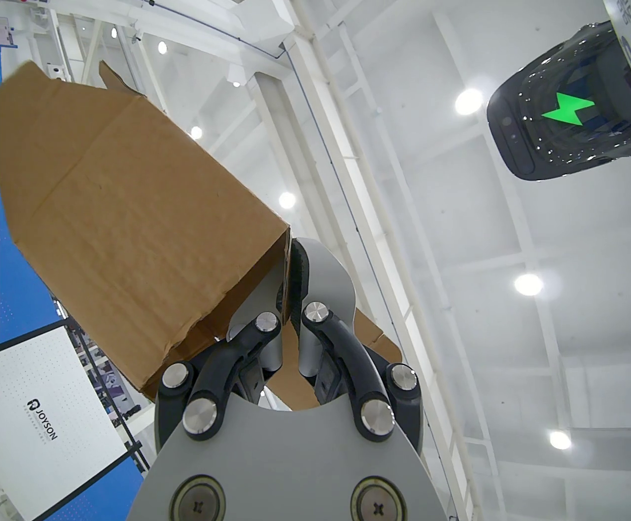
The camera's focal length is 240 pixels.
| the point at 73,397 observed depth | 188.2 cm |
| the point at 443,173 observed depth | 351.4 cm |
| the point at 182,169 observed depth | 9.2 cm |
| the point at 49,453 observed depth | 166.0 cm |
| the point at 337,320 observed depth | 8.4 cm |
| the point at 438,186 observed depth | 360.8 cm |
